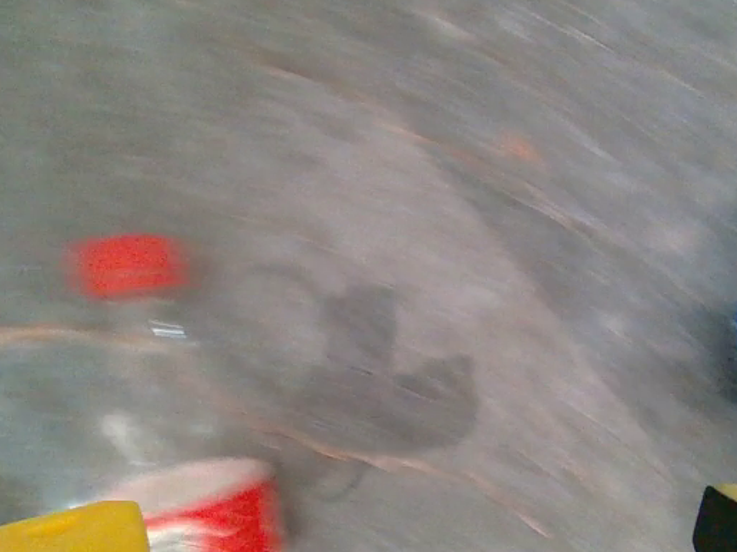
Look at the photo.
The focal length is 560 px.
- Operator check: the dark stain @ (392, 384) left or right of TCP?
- left
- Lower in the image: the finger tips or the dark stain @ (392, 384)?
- In the image, the finger tips appear lower than the dark stain @ (392, 384).
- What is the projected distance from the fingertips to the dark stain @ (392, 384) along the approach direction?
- 11.5 cm from the fingertips.
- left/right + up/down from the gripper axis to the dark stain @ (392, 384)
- The gripper should go 1.1 cm left and 5.0 cm down.
